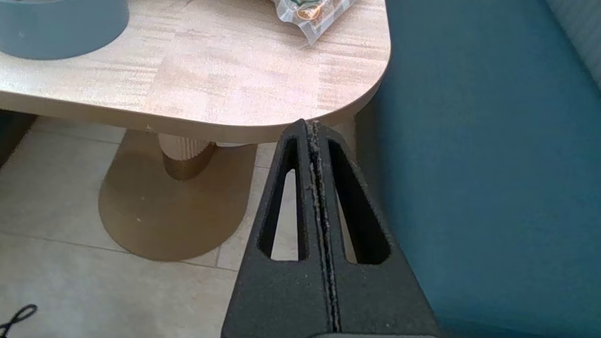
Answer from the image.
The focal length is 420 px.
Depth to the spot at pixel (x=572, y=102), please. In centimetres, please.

Approximately 89.0 cm.

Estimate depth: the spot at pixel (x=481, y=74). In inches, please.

Estimated at 35.4 in.

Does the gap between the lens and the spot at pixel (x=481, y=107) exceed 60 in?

Nope.

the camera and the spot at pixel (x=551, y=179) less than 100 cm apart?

Yep.

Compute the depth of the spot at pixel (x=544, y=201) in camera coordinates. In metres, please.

Approximately 0.715 m.

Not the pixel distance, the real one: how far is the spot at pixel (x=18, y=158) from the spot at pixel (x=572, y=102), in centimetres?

They're about 133.7 cm apart.

